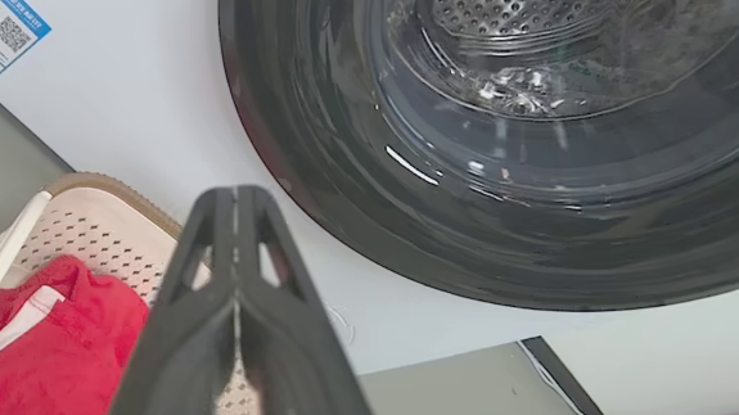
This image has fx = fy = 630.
Q: Give the range difference of pixel column 445, row 208 relative to pixel column 305, row 39. [millimetres] Roughly is fine.
A: Roughly 98mm.
Q: Find the depth of pixel column 683, row 116. [millimetres] Roughly is fine.
A: Roughly 516mm.
Q: Please tell me the depth of pixel column 152, row 220 as seen from the camera. [millimetres] Roughly is fine.
A: Roughly 505mm.
Q: How far from pixel column 305, row 39 is pixel column 445, row 208 in millimetres? Roughly is fine.
A: Roughly 188mm.
Q: Estimate how far pixel column 152, row 220 lies from pixel column 621, row 99 in the physical scene. [millimetres] Roughly is fine.
A: Roughly 383mm.
